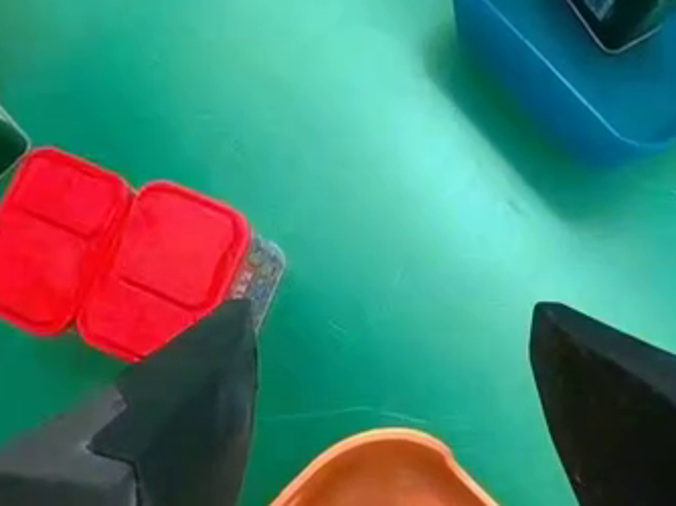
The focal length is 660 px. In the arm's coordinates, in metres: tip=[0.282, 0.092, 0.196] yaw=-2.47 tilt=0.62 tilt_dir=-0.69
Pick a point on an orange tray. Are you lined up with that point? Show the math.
Orange tray: pixel (387, 504)
Spot straight below the gripper: (421, 360)
Offset right in the image: about -0.017 m
Offset up in the image: about -0.062 m
Image right, in the arm's axes = (cos(yaw), sin(yaw)) = (cos(-2.47), sin(-2.47)) = (-0.783, -0.622)
Image up, in the arm's axes = (-sin(yaw), cos(yaw)) = (0.622, -0.783)
Move = offset right * image right + offset up * image up = -0.017 * (-0.783, -0.622) + (-0.062) * (0.622, -0.783) = (-0.025, 0.059) m
New position = tip + move = (0.282, 0.092) + (-0.025, 0.059) = (0.257, 0.151) m
Length of the move = sqrt((-0.025)^2 + 0.059^2) = 0.064 m
Lined up (within 0.02 m)? 0.064 >= 0.02, so no
